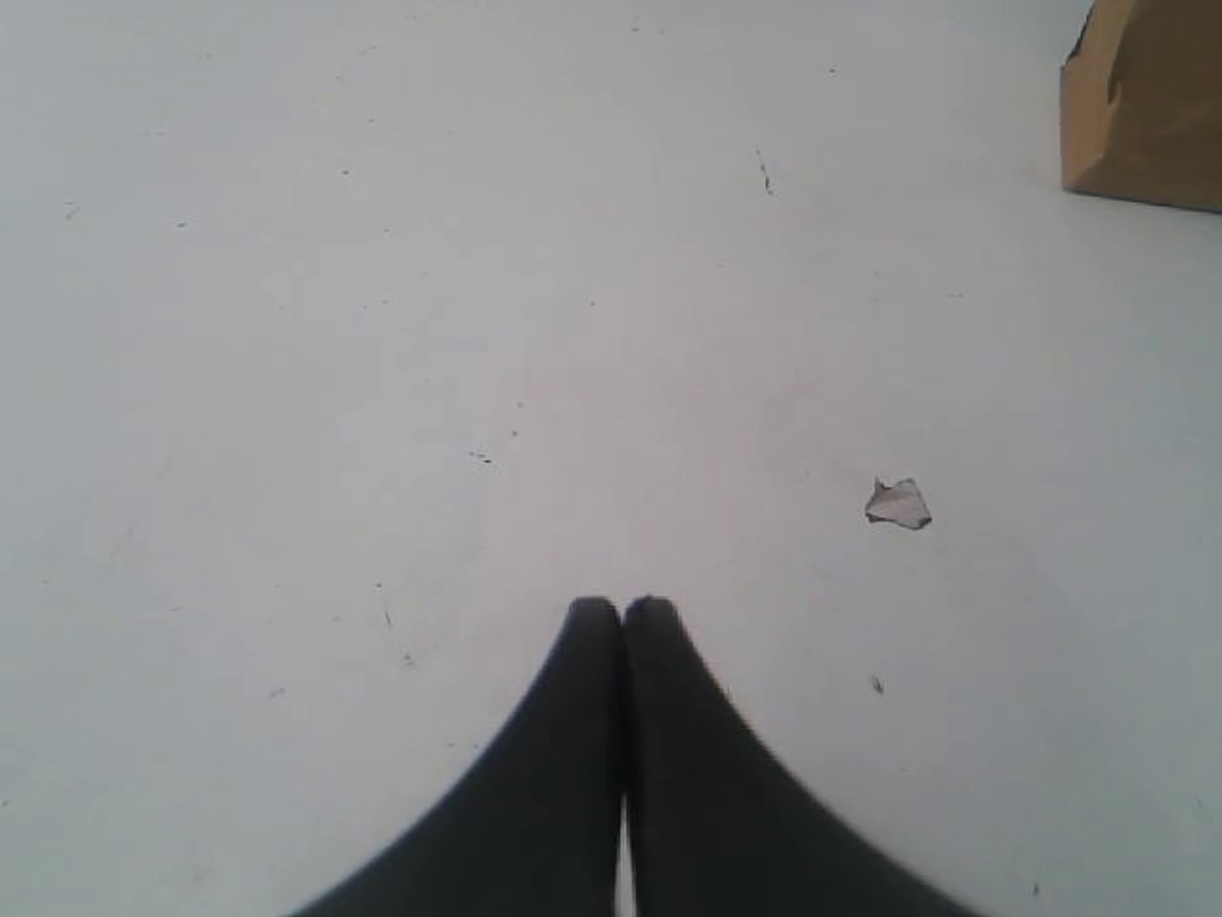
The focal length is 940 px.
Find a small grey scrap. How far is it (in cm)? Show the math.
Position in the image: (898, 501)
Opposite edges: (870, 496), (926, 507)
Apparent span = sqrt((926 - 870)^2 + (507 - 496)^2) = 57 px
Actual span ≈ 1.8 cm
Depth = focal length * actual span / apparent span = 940 * 1.8 / 57 = 29.7 cm
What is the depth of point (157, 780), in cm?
24.1
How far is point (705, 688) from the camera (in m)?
0.093
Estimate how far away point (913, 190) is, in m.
0.465
